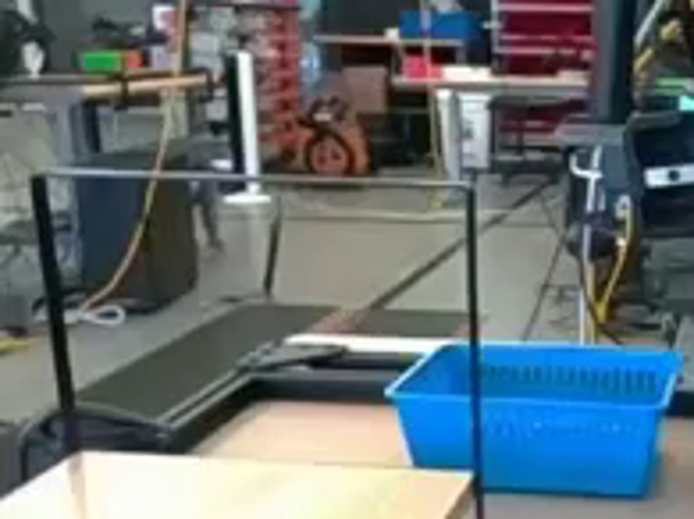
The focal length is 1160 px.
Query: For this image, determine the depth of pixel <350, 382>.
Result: approximately 76.7 centimeters
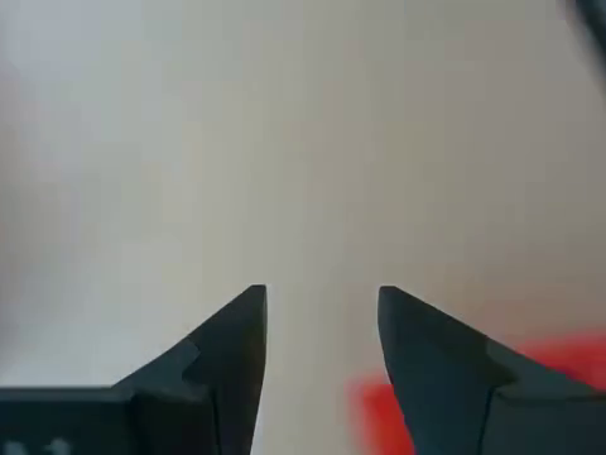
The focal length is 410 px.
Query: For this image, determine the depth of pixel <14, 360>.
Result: approximately 33.6 centimeters
